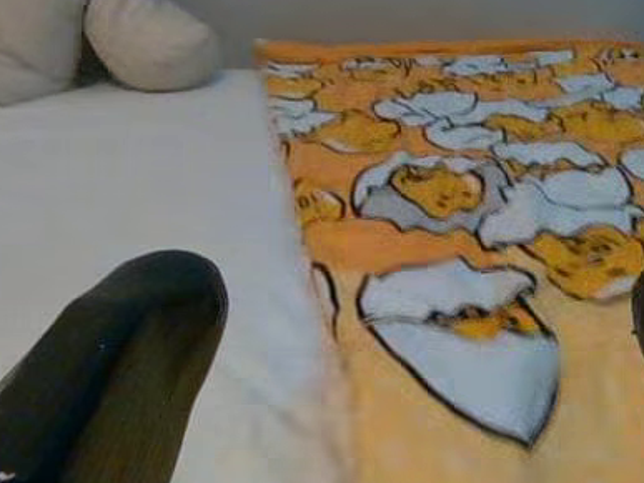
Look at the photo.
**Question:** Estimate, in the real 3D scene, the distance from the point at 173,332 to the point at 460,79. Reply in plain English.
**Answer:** The estimated distance from the point at 460,79 to the point at 173,332 is 41.0 inches.

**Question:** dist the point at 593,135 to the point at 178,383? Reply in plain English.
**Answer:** The actual distance between the point at 593,135 and the point at 178,383 is close to 32.4 inches.

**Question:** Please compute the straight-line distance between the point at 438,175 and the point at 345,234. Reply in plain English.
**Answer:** As the crow flies, the point at 438,175 to the point at 345,234 is 6.5 inches.

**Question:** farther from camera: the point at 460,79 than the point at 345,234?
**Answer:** yes

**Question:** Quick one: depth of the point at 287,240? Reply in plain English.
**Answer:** The point at 287,240 lies at roughly 24.4 inches from the camera.

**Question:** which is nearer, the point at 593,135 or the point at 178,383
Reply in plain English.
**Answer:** Between the point at 178,383 and the point at 593,135, the nearer to the camera turns out to be the point at 178,383.

